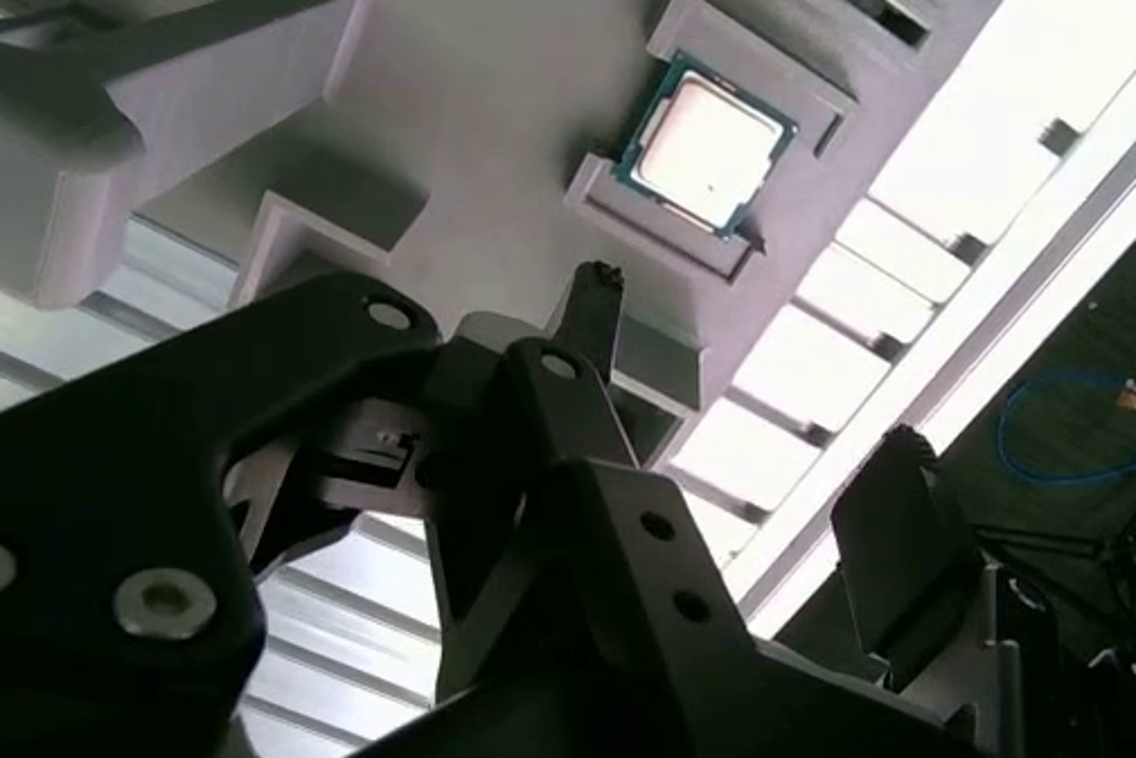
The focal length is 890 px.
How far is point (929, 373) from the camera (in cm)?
29.9
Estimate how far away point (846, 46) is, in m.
0.24
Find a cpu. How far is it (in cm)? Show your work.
Pixel: (697, 150)
Edge pixels: (644, 113), (762, 180)
Span in the image = sqrt((762 - 644)**2 + (180 - 113)**2) = 136 px
Physical span ~ 3.6 cm
Depth = focal length * physical span / span in the image = 890 * 3.6 / 136 = 23.6 cm
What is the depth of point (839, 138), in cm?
23.8
